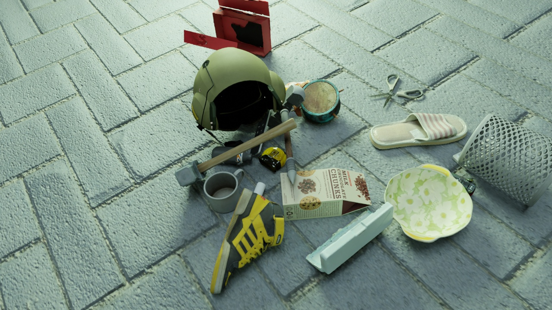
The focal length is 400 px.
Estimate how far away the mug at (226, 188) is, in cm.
99.0
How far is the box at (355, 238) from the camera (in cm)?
86.1
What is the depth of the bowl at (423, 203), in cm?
91.5
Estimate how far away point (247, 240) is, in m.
0.834
